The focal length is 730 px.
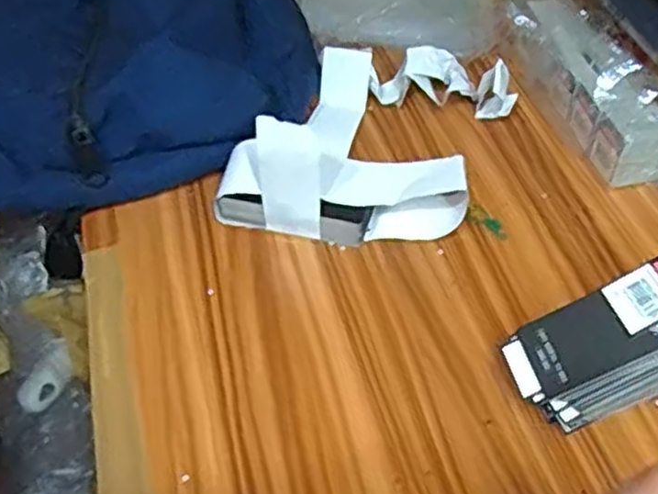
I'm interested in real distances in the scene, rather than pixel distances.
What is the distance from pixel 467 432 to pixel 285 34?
39.3 cm

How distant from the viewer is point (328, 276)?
538 mm

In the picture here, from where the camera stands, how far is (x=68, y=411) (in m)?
0.621

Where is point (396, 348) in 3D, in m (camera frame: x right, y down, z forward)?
(0.048, 0.068, 0.503)

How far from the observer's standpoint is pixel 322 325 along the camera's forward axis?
51.5cm

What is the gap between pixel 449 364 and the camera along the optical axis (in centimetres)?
49.3

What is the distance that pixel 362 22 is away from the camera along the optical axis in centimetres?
67.4

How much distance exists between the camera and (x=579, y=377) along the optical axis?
0.423 meters

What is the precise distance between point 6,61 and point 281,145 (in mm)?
264

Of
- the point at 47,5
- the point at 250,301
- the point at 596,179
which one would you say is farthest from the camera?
the point at 47,5

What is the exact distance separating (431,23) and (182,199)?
0.292 m

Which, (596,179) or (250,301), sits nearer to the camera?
(250,301)

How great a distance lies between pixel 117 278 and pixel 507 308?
0.907 feet

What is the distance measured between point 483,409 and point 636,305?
117mm

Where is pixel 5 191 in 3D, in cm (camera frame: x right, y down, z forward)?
(-23.5, -4.3, 56.2)

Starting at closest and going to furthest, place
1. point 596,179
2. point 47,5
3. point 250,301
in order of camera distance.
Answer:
1. point 250,301
2. point 596,179
3. point 47,5

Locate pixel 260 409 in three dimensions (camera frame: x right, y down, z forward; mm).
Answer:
(-41, 101, 477)

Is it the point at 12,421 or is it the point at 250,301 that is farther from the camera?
the point at 12,421

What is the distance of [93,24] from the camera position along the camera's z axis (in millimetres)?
640

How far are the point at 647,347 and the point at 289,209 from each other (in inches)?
10.15

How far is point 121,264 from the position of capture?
54.6cm

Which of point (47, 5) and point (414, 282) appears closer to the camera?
point (414, 282)

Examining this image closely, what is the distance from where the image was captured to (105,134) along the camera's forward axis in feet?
1.821
